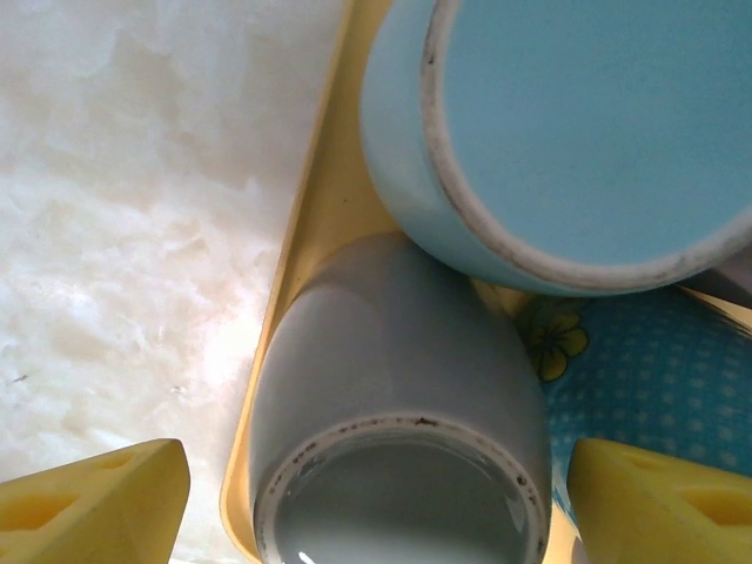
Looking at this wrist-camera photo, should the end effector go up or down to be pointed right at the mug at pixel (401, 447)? Up.
